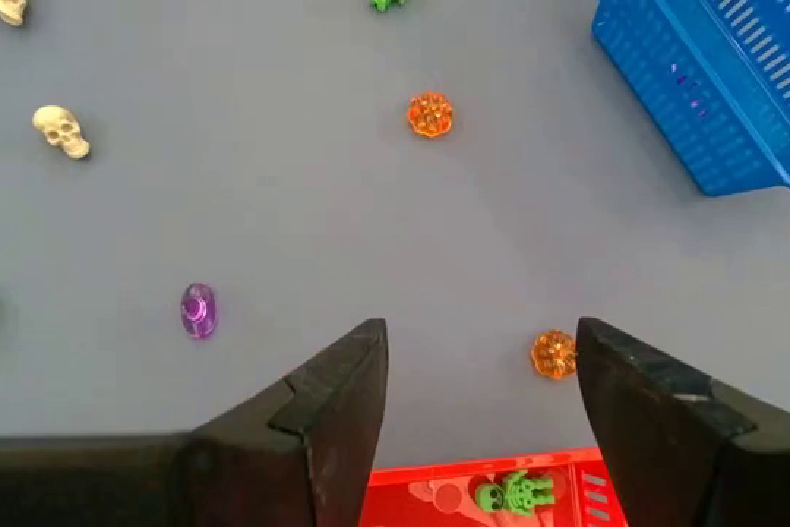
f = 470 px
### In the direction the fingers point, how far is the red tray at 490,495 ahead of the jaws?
2.5 inches

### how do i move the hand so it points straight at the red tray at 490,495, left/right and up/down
0.4 inches right and 4.5 inches down

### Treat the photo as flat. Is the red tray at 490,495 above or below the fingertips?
below

